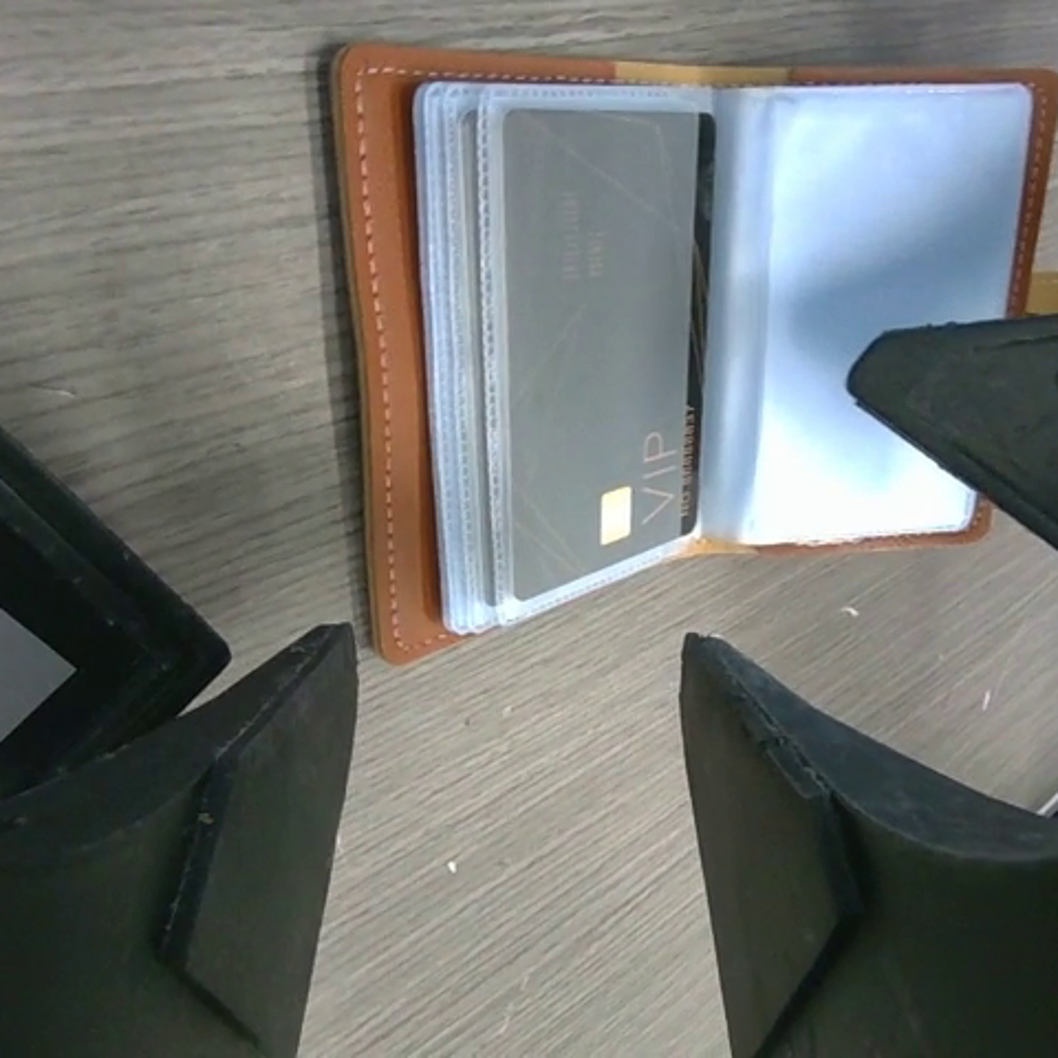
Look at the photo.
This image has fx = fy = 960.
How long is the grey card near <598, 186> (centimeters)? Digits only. 8.5
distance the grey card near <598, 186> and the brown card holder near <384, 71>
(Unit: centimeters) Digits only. 4.1
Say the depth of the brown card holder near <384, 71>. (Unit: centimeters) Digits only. 14.3
